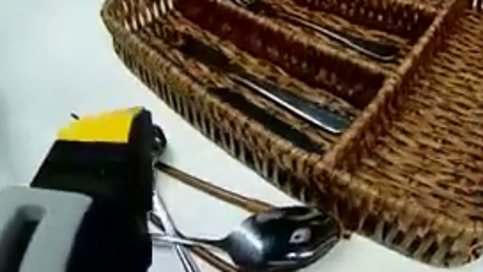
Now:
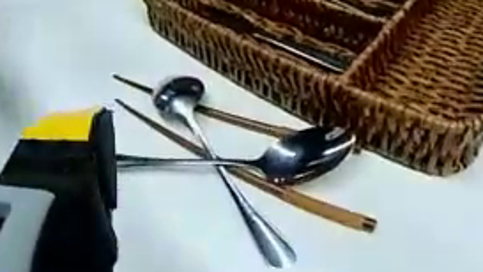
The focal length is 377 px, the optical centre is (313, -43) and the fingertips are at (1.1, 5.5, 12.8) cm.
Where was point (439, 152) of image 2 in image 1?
[448, 248]
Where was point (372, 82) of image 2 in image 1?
[369, 147]
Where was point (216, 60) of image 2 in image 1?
[182, 108]
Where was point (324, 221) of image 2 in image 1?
out of view
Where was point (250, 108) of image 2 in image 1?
[219, 171]
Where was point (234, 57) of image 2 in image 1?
[199, 110]
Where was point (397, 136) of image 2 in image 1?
[395, 226]
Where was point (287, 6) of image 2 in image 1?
[271, 42]
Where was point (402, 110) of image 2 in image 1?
[403, 205]
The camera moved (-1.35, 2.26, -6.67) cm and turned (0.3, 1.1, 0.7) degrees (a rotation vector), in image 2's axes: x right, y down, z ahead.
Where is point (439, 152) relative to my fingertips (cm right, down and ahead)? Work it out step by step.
Match in image 1: (448, 248)
Lens distortion: too large to triangulate
Estimated depth ≈ 20.0 cm
Right of the camera ≈ 7.8 cm
Down from the camera ≈ 12.1 cm
From the fingertips = (right, down, depth) - fingertips = (7.8, 12.1, 20.0) - (1.1, 5.5, 12.8) = (6.7, 6.6, 7.2) cm
Between the fingers? no
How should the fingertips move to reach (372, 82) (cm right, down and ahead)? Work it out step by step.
Match in image 1: (369, 147)
Lens distortion: too large to triangulate
Estimated depth ≈ 28.0 cm
Right of the camera ≈ 4.6 cm
Down from the camera ≈ 9.8 cm
From the fingertips = (right, down, depth) - fingertips = (4.6, 9.8, 28.0) - (1.1, 5.5, 12.8) = (3.5, 4.3, 15.2) cm
Between the fingers? no
